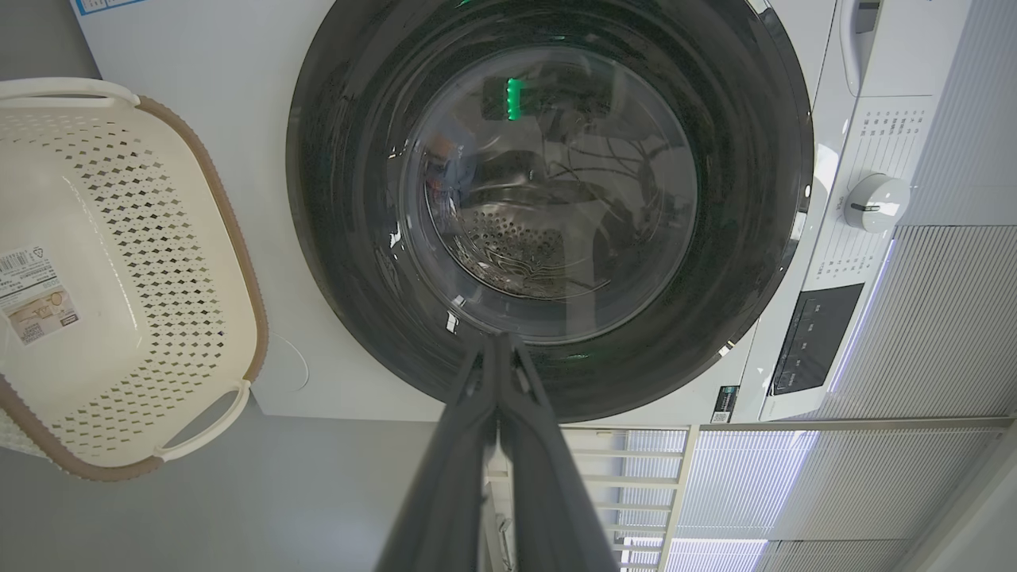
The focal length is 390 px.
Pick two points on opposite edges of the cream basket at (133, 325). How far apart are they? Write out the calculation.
True size ≈ 29.3 cm
Edges: (133, 94), (133, 476)
Size in pixels = 476 − 94 = 382 px
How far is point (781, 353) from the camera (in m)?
0.408
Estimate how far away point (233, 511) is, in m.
0.516
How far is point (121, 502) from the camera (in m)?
0.371
